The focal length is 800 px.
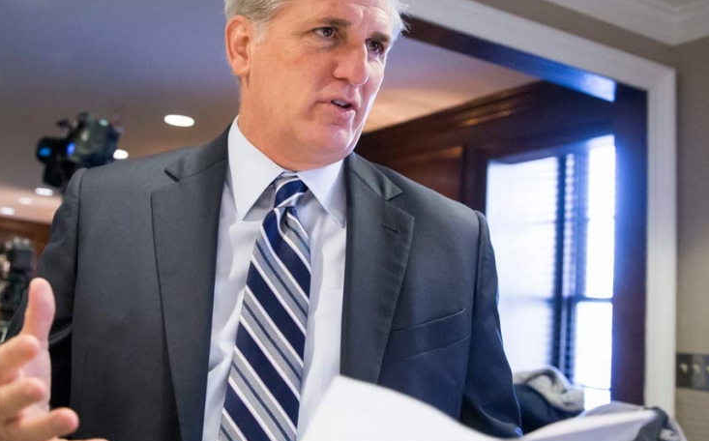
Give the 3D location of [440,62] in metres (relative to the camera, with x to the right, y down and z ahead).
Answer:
(0.44, -0.82, 4.10)

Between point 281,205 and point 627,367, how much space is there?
2.54 meters

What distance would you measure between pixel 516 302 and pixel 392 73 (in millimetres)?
1470

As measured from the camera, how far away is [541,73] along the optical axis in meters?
3.11

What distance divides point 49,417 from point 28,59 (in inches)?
179

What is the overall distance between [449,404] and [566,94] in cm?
322

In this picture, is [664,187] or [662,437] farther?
[664,187]

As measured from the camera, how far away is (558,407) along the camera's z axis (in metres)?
2.45

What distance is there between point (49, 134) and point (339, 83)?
6145mm

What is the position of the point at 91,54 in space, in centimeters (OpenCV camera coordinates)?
(-149, -94, 457)

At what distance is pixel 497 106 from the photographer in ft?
14.9

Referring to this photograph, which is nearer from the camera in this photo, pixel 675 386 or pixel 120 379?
pixel 120 379

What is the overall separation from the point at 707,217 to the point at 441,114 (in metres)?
2.16

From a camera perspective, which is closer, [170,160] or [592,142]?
[170,160]

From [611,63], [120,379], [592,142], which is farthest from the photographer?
[592,142]

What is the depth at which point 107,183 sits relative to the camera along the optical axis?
1085 mm

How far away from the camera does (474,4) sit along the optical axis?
2.74 metres

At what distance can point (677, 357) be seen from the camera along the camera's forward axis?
3138mm

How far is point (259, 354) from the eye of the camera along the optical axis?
981 mm

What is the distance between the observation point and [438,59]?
160 inches

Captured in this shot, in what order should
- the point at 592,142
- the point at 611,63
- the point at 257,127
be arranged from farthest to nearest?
the point at 592,142 → the point at 611,63 → the point at 257,127

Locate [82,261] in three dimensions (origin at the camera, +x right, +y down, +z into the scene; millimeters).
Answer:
(-340, 51, 1017)

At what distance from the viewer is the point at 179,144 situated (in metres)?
6.99
